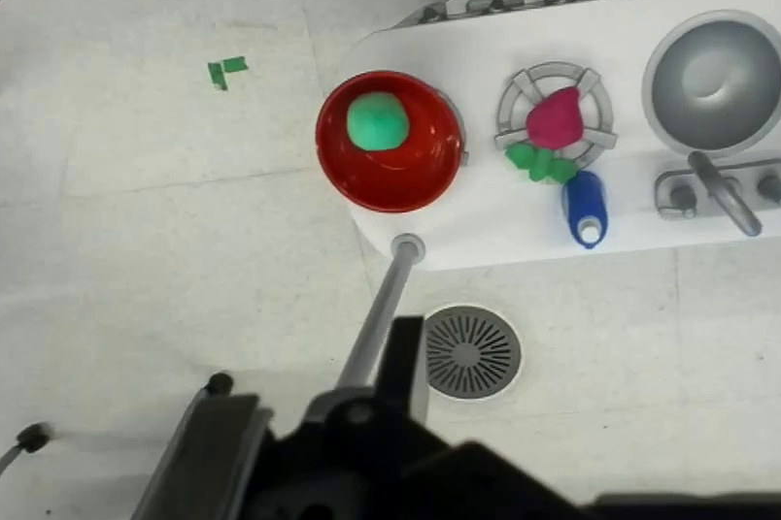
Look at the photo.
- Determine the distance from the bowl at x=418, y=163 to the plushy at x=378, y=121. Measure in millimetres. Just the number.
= 82
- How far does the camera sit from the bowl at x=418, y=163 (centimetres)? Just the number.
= 81.3
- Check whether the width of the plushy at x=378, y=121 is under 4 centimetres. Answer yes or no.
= no
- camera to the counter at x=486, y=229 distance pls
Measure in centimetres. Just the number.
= 86.8
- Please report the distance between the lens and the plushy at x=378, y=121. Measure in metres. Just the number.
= 0.747
